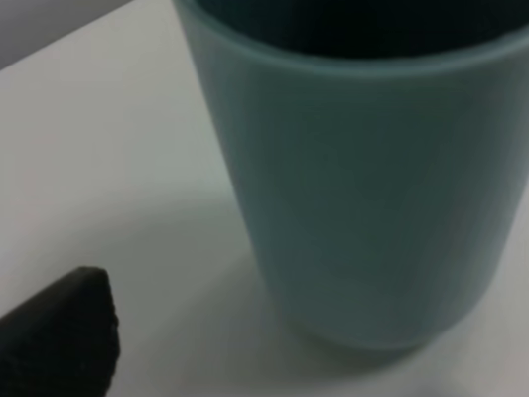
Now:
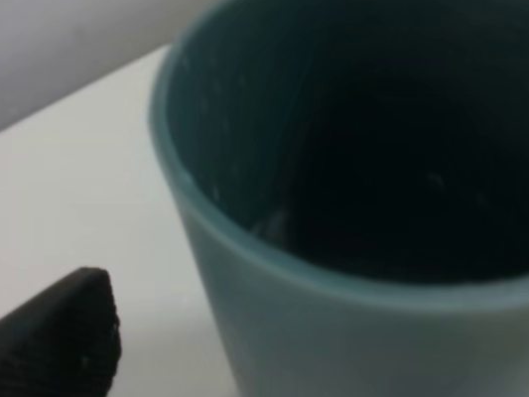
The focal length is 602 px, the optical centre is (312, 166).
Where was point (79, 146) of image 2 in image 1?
[112, 59]
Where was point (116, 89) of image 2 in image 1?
[144, 11]
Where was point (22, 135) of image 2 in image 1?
[62, 50]
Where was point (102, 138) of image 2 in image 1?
[132, 52]
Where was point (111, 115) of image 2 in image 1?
[139, 33]
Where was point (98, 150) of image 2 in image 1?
[128, 62]
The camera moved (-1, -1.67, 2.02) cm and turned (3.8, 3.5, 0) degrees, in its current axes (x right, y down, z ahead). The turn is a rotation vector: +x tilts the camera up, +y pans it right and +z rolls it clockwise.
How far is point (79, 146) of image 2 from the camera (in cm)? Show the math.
Match in image 1: (112, 59)
Lens distortion: small
With the camera's turn undone = (112, 59) rotated by (-3.8, -3.5, 0) degrees = (72, 98)
Parallax in y = 98 - 146 = -48 px
Pixels from centre = 98 - 166 = -68 px
Depth = (focal length * move down - pixels from centre * move ahead) / parallax = (602 * (-1.67) - (-68) * 2.02) / (-48) = (-1005.34 - (-137.36)) / (-48) = -867.98 / (-48) = 18.1 cm
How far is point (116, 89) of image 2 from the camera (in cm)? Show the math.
Match in image 1: (144, 11)
Lens distortion: small
With the camera's turn undone = (144, 11) rotated by (-3.8, -3.5, 0) degrees = (106, 50)
Parallax in y = 50 - 89 = -39 px
Pixels from centre = 50 - 166 = -116 px
Depth = (focal length * move down - pixels from centre * move ahead) / parallax = (602 * (-1.67) - (-116) * 2.02) / (-39) = (-1005.34 - (-234.32)) / (-39) = -771.02 / (-39) = 19.8 cm
